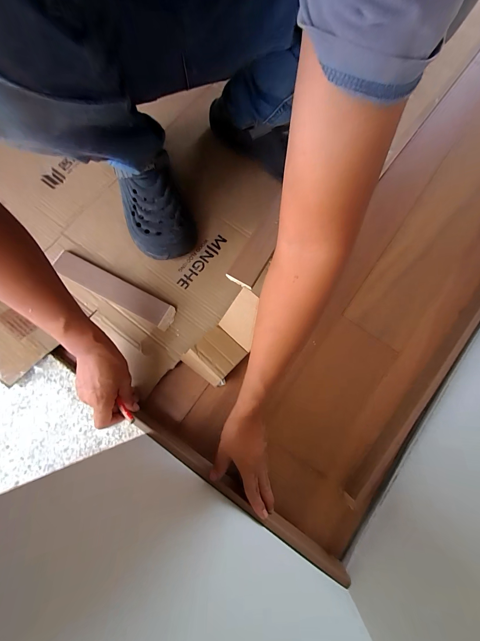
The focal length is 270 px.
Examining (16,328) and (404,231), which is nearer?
(16,328)

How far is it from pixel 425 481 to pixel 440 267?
42.9cm

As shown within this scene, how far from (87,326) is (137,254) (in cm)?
21.8

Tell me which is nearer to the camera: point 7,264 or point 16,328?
point 7,264

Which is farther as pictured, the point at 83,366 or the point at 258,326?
the point at 83,366

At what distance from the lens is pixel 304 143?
0.741 ft

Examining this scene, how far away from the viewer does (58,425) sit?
18.95 inches

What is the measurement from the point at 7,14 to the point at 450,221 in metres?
0.725

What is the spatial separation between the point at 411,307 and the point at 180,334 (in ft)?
1.557

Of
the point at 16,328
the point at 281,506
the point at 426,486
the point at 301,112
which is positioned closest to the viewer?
the point at 301,112

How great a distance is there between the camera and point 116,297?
1.745ft

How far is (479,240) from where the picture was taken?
0.579 m

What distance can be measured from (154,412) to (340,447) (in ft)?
1.137

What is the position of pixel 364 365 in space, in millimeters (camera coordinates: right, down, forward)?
(242, 89, 515)

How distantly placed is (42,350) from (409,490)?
675 mm

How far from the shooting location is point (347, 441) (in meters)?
0.486

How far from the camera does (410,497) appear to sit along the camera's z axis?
0.404 m

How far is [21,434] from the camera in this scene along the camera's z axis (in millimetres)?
480

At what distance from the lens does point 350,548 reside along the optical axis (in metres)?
0.425

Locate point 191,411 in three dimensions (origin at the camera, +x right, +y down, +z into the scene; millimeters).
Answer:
(-90, 170, 503)

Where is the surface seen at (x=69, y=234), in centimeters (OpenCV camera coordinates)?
(-34.8, -17.2, 59.3)

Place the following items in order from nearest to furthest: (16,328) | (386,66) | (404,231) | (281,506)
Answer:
1. (386,66)
2. (281,506)
3. (16,328)
4. (404,231)

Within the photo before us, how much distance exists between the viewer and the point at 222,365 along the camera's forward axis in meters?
0.491
